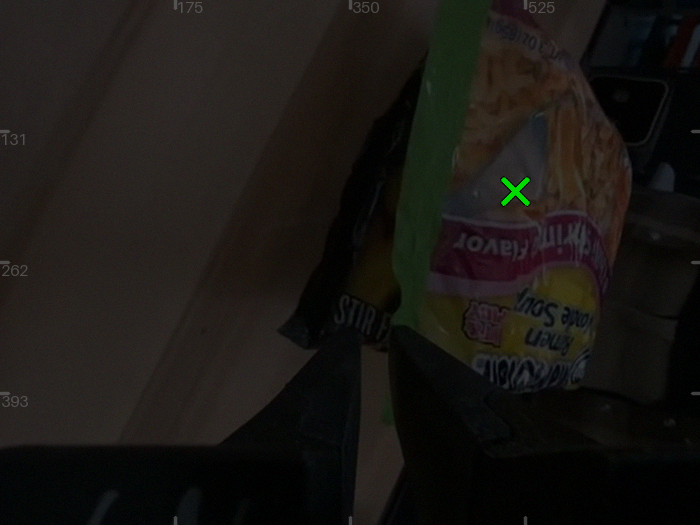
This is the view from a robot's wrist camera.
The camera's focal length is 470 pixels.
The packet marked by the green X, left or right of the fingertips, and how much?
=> 0.041 metres to the right
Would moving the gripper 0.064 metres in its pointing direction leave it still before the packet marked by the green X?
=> no
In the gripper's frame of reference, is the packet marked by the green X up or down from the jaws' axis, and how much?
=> 0.030 metres up
